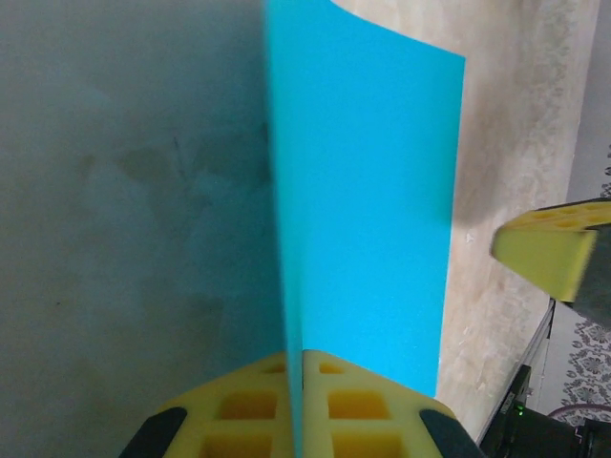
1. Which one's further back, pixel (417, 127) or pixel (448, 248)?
Probably pixel (448, 248).
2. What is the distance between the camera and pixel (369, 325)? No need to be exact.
0.15 m, roughly.
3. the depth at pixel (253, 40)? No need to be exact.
0.09 m.
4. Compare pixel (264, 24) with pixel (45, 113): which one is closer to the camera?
It looks like pixel (45, 113) is nearer.
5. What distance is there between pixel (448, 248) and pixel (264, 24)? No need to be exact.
They're about 0.16 m apart.
